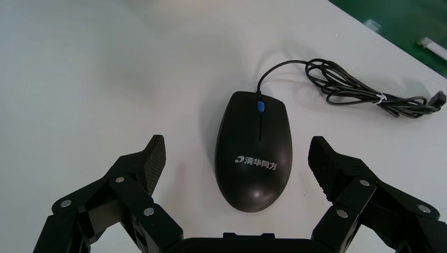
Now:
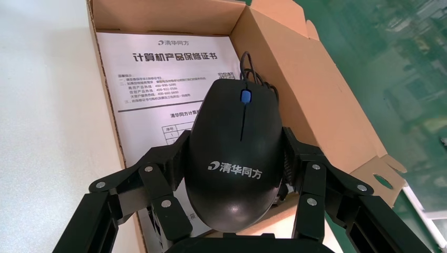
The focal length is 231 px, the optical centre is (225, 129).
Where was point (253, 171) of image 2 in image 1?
moved
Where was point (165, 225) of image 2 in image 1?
on the gripper
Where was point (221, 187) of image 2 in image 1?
moved
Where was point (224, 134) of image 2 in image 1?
moved
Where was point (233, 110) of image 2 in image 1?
moved
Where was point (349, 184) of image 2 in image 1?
on the gripper
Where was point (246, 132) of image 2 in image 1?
moved
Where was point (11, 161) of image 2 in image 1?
out of view
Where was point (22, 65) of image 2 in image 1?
out of view
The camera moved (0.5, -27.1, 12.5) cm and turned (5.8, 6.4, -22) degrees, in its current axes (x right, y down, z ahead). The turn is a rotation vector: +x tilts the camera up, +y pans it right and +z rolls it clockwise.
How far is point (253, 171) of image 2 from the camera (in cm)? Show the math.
Same point in image 1: it moved, so can't triangulate
Estimated depth ≈ 12.3 cm
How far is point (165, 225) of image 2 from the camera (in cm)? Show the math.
Same point in image 1: it moves with the camera, so can't triangulate
Estimated depth ≈ 7.8 cm
